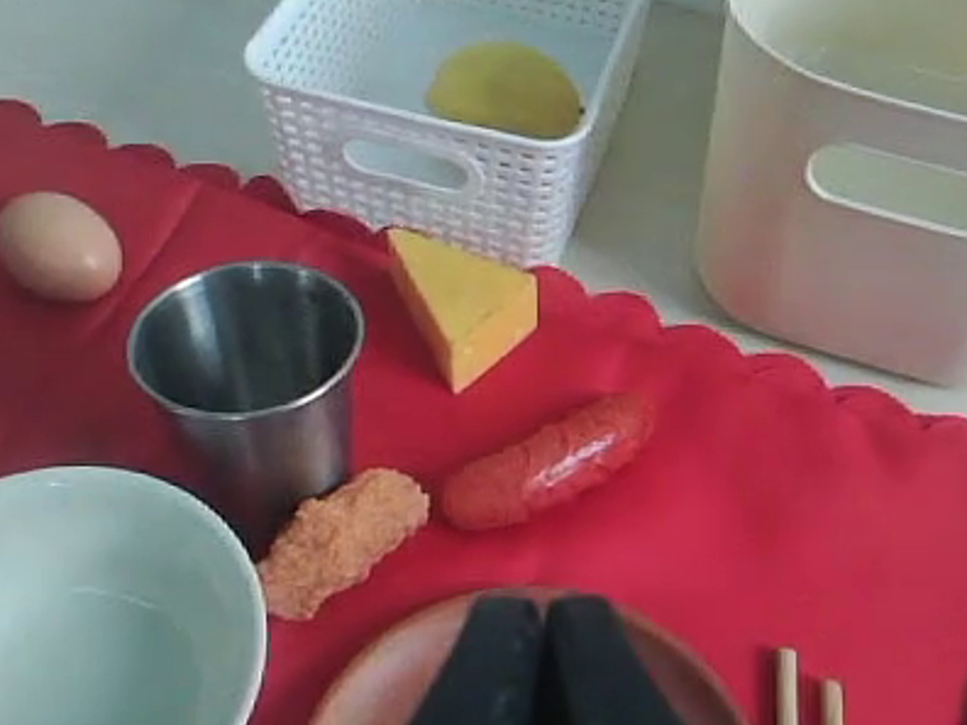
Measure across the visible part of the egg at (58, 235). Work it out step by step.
Physical span ≈ 4.5 cm
Edge pixels: (58, 194), (58, 299)
Apparent span = 299 − 194 = 105 px
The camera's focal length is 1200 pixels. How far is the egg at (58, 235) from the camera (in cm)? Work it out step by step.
Distance = focal length × physical span ÷ apparent span = 1200 × 4.5 ÷ 105 = 51.4 cm
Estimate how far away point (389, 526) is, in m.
0.423
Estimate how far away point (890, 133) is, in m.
0.415
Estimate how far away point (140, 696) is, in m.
0.391
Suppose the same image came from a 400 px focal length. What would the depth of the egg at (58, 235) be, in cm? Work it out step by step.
Distance = focal length × physical span ÷ apparent span = 400 × 4.5 ÷ 105 = 17.1 cm
